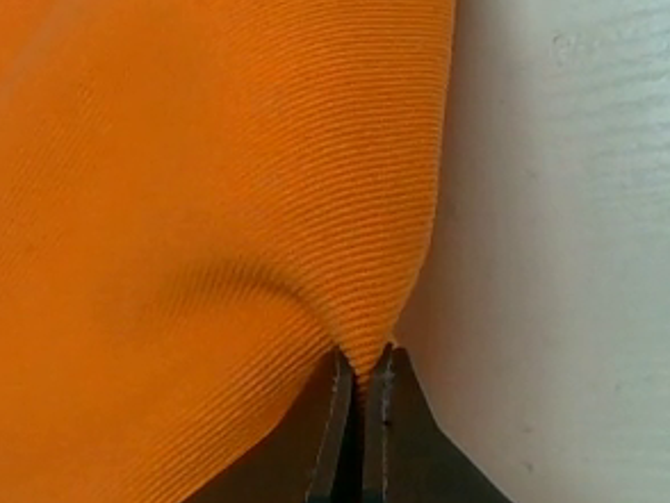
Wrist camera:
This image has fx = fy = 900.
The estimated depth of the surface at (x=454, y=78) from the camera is 217 mm.
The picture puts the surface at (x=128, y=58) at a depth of 190 mm.
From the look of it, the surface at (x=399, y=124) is 161 mm from the camera.
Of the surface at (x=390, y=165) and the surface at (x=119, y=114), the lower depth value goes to the surface at (x=390, y=165).
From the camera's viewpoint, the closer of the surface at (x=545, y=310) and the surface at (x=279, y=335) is the surface at (x=279, y=335).
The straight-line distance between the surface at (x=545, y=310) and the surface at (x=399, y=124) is 64 mm.
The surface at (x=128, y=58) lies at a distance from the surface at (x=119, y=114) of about 12 mm.
